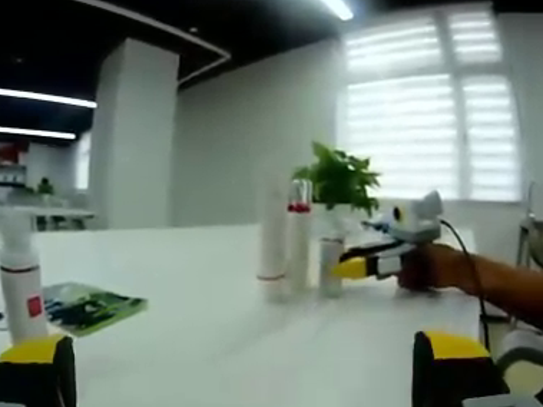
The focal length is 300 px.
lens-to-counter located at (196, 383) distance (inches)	7.5
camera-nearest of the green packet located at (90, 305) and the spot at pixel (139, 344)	spot at pixel (139, 344)
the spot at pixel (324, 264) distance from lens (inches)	16.5
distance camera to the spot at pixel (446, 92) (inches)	84.0
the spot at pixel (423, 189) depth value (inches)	89.7
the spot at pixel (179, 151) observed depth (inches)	158.5
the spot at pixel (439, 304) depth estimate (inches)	14.3
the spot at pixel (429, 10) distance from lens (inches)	83.5
